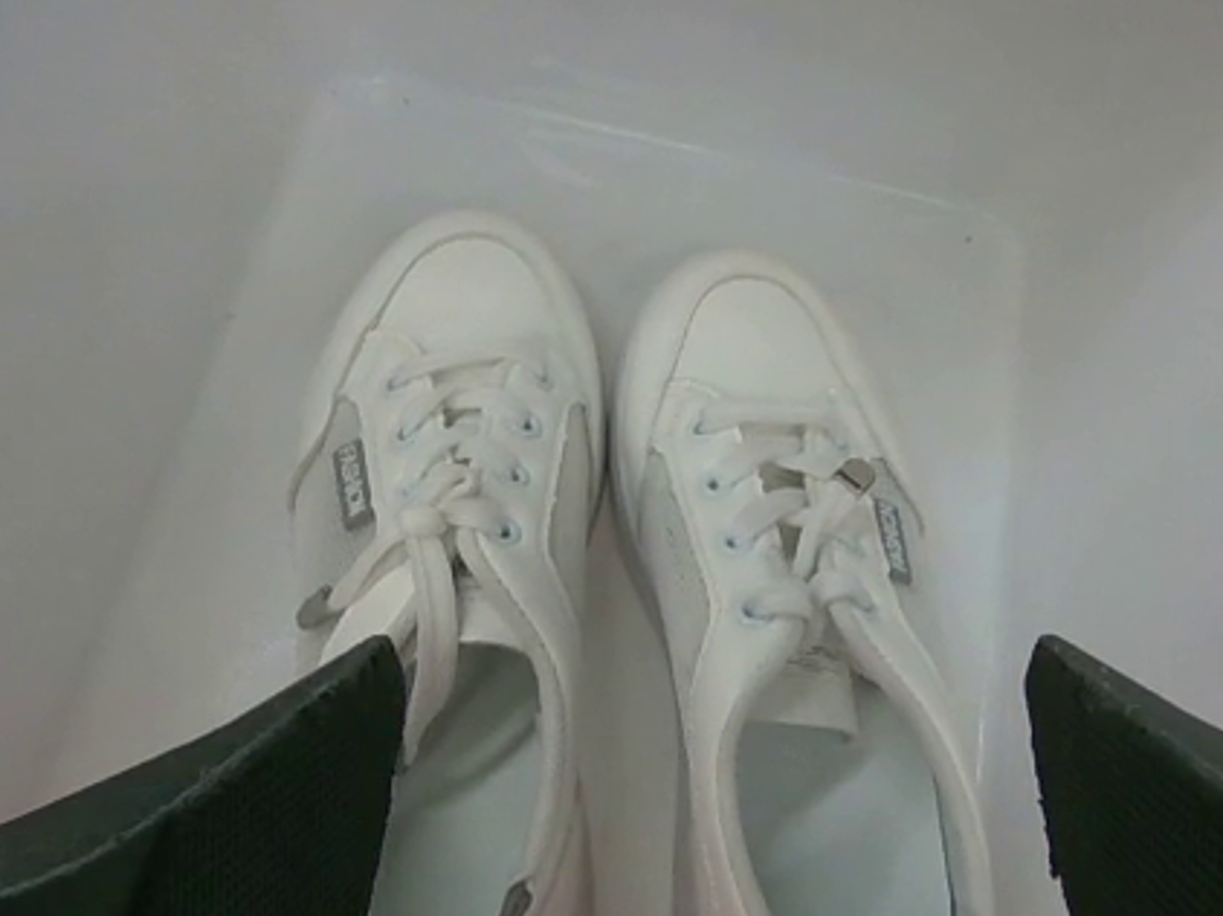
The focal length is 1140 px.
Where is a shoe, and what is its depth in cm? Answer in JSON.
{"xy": [450, 439], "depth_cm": 27.9}
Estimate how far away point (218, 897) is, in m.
0.095
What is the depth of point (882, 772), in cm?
29.7
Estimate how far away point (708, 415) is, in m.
0.301
